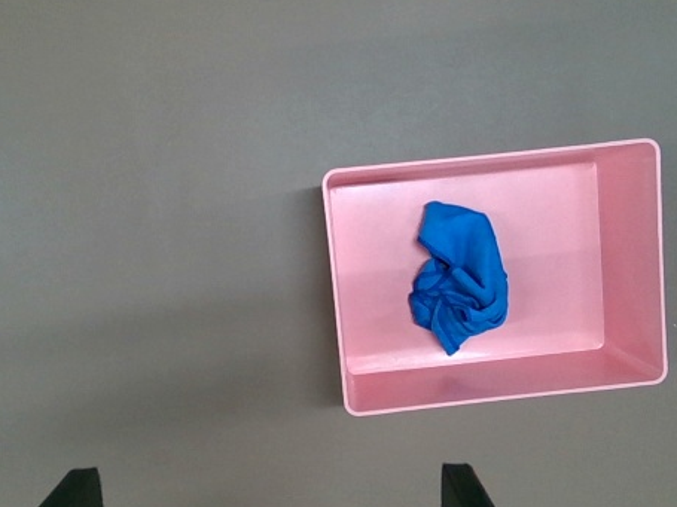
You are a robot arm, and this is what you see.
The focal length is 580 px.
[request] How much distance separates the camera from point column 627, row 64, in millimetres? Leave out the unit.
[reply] 638
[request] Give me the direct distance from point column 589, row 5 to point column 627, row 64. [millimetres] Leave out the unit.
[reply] 75
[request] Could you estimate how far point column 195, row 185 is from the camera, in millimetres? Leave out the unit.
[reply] 626
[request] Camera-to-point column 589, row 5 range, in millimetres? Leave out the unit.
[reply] 629
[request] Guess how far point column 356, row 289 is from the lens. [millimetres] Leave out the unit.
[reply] 648
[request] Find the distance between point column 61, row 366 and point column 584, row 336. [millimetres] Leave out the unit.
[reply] 596
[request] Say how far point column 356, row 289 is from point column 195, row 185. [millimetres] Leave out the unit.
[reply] 211
